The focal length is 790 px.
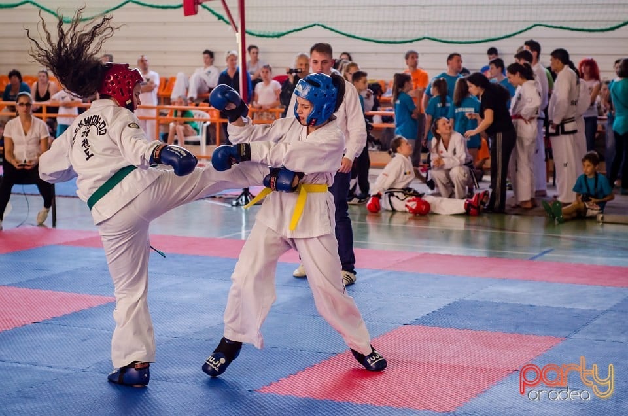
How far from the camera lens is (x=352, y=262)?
642 cm

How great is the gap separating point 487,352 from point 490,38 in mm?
10386

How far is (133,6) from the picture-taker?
1928 centimetres

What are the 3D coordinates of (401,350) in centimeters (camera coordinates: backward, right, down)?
(-466, 52, 84)

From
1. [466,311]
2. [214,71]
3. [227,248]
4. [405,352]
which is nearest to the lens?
[405,352]

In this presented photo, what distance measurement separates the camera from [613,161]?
1223cm

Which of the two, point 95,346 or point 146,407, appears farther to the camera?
point 95,346

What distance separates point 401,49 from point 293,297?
11.7 meters

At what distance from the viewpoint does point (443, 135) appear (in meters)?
10.7

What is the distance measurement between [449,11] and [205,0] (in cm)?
775

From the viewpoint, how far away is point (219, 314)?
544cm

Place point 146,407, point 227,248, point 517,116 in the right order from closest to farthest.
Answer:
point 146,407 < point 227,248 < point 517,116

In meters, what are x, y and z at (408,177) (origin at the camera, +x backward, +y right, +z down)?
(-10.48, 1.26, -0.40)

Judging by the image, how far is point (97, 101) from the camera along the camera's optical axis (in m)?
4.14

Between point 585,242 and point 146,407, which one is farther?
point 585,242

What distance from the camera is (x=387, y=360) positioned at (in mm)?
4465

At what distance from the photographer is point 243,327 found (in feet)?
13.5

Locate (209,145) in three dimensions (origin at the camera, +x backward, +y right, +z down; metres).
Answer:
(-15.43, -2.05, -1.22)

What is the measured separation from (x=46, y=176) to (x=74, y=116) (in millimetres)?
10556

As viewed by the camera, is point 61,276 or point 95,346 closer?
point 95,346

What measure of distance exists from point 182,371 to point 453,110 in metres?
8.34

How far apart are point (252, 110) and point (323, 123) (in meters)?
9.58

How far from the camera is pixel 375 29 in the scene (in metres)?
16.7
